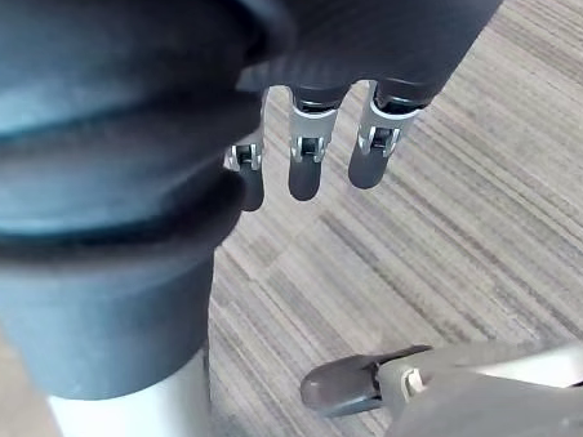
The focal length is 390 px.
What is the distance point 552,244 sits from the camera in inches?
19.70

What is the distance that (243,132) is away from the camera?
2.59 inches

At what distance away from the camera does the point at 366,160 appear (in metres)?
0.173

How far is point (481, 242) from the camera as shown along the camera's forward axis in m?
0.522

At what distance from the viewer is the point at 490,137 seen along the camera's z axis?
1.764 ft

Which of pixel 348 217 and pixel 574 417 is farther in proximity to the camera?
pixel 348 217

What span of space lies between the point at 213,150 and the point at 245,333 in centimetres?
54.5

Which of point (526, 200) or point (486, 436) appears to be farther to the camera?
point (526, 200)

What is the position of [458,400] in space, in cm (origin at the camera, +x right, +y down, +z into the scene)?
(5.6, 6.1, 13.8)

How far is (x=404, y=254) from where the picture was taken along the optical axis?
546 millimetres

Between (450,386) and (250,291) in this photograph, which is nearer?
(450,386)

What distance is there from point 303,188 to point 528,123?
45.5 centimetres

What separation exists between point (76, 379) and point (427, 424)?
111mm

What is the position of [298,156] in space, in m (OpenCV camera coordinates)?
(0.003, -0.029, 0.184)

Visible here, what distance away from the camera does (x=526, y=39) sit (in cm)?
55.2

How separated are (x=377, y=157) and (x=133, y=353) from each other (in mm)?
136

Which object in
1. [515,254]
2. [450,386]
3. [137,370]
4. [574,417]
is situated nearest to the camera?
[137,370]

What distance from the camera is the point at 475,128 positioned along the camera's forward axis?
54.3 centimetres

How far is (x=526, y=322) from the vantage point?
0.498 metres

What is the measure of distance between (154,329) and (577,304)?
560mm

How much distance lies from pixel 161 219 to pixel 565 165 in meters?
0.586

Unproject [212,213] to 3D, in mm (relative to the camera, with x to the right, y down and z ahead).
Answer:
(-13, -1, 63)

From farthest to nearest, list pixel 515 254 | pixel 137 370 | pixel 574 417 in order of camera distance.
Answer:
pixel 515 254 > pixel 574 417 > pixel 137 370
